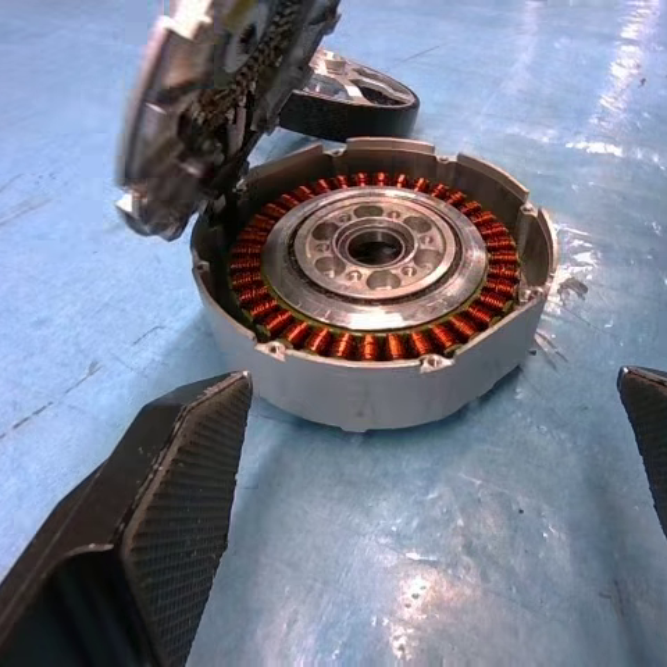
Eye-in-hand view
If I stand where the camera is, which way do I move my hand to go from the lid to the copper-wound round motor housing, right or left?
Answer:
right
In pixel coordinates with the origin at the top-left and y increasing downward, which has the smaller y value: the lid or the copper-wound round motor housing?
Answer:
the lid
In top-left-origin pixel coordinates, would checking whether the y of the copper-wound round motor housing is below the y of the lid numerically return true?
Answer:
no
Suppose the lid gets towed away from the copper-wound round motor housing. Which side of the lid is at the front, left or right?
Answer:
left
